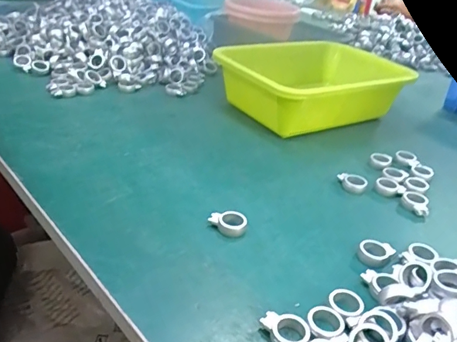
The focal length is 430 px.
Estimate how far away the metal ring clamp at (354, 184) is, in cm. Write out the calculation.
Opposite edges: (337, 177), (368, 184)
Physical size ≈ 3.5 cm
Apparent size = √((368 - 337)² + (184 - 177)²) = 32 px
Distance from the camera = focal length × physical size / apparent size = 430 × 3.5 / 32 = 47.0 cm
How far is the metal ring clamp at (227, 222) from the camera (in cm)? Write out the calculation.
Opposite edges: (207, 220), (247, 221)
Physical size ≈ 3.6 cm
Apparent size = √((247 - 207)² + (221 - 220)²) = 40 px
Distance from the camera = focal length × physical size / apparent size = 430 × 3.6 / 40 = 38.7 cm
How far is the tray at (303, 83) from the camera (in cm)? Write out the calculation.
Opposite edges: (224, 90), (418, 77)
Physical size ≈ 29.3 cm
Apparent size = √((418 - 224)² + (90 - 77)²) = 194 px
Distance from the camera = focal length × physical size / apparent size = 430 × 29.3 / 194 = 64.9 cm
